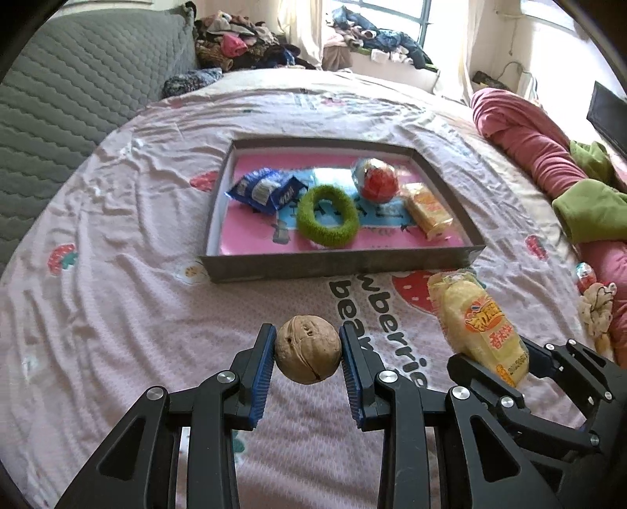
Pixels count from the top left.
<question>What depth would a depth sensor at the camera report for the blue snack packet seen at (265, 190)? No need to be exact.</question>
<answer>The camera is 25 cm from the blue snack packet seen at (265, 190).</answer>
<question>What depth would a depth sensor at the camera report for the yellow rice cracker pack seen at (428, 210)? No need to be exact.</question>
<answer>The camera is 25 cm from the yellow rice cracker pack seen at (428, 210).</answer>
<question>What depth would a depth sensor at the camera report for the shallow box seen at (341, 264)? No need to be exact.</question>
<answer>The camera is 22 cm from the shallow box seen at (341, 264).</answer>
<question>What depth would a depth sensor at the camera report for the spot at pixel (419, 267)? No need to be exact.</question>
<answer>The camera is 23 cm from the spot at pixel (419, 267).</answer>
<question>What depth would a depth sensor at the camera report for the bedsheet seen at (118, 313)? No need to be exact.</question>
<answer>The camera is 17 cm from the bedsheet seen at (118, 313).</answer>
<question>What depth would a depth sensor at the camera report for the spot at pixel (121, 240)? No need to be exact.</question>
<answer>The camera is 22 cm from the spot at pixel (121, 240).</answer>
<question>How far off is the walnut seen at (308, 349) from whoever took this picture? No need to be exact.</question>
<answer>Looks like 10 cm.</answer>
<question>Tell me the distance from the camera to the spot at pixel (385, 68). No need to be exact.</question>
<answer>Depth: 187 cm.</answer>
